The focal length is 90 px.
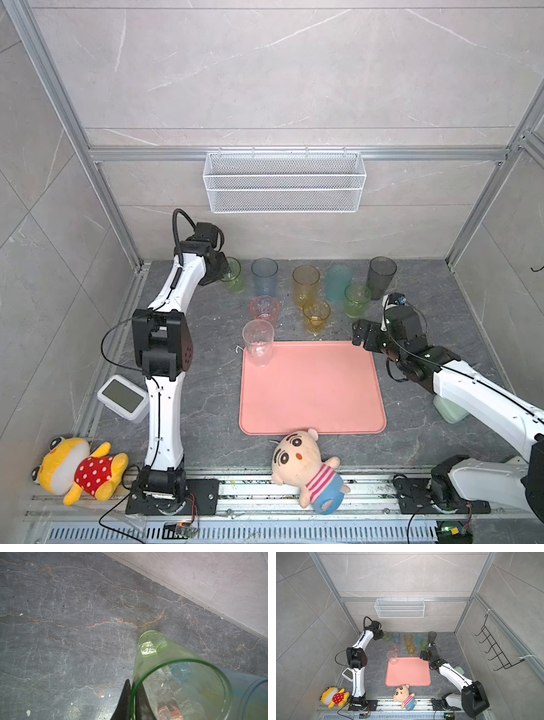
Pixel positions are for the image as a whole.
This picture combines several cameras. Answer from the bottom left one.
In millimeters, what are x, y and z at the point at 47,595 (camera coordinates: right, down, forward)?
(-169, -66, 184)

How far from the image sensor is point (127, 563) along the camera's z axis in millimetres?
218

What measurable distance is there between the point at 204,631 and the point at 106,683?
0.277m

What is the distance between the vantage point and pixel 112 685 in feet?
0.663

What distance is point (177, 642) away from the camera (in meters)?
0.238

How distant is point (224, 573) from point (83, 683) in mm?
345

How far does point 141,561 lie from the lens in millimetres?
218

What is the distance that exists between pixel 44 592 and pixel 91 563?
10.8 centimetres

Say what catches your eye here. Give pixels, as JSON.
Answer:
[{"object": "tall green tumbler", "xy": [173, 668]}]

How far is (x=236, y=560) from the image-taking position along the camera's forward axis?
15.5 cm

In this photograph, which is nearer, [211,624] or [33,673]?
[33,673]

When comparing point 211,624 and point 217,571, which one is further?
point 211,624

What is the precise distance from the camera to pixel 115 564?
212 millimetres

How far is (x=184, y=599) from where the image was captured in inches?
9.68

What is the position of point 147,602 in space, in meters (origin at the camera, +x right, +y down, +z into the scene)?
(0.033, -0.066, 0.225)

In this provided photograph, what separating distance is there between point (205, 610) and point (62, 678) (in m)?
0.371

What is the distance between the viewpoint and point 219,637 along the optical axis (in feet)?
0.870

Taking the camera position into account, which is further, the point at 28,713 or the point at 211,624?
the point at 211,624
